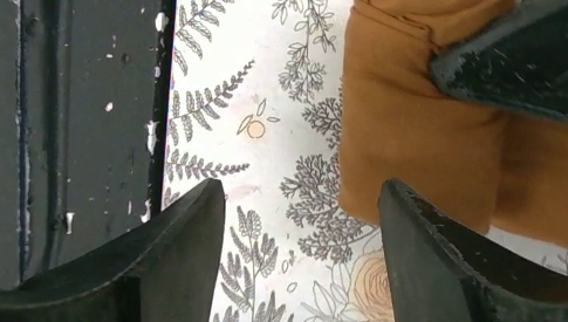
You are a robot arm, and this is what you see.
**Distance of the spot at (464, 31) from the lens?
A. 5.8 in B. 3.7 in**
A.

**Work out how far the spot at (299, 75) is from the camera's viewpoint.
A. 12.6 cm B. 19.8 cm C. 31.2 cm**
B.

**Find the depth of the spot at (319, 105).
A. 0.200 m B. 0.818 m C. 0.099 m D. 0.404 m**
A.

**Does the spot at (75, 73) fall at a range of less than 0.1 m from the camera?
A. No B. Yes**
A.

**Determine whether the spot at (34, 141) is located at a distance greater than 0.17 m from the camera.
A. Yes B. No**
A.

